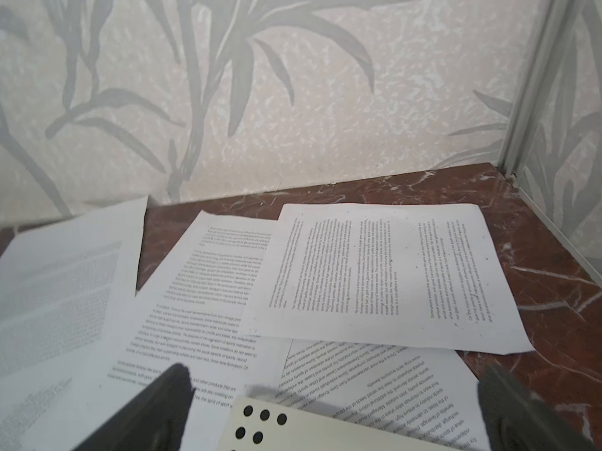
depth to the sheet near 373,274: 36.0 cm
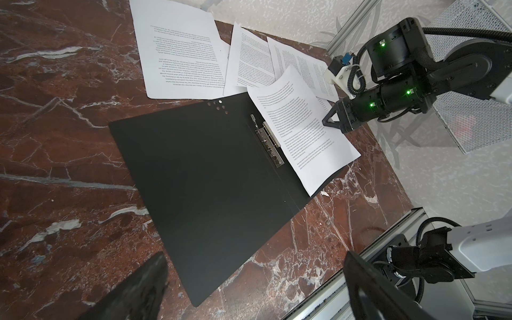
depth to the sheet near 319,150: 48.8 cm
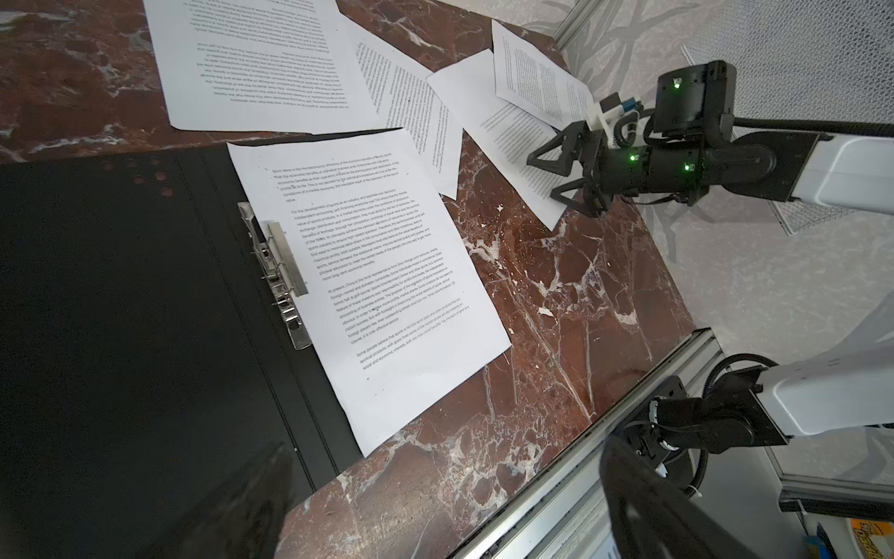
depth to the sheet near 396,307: 33.8 cm
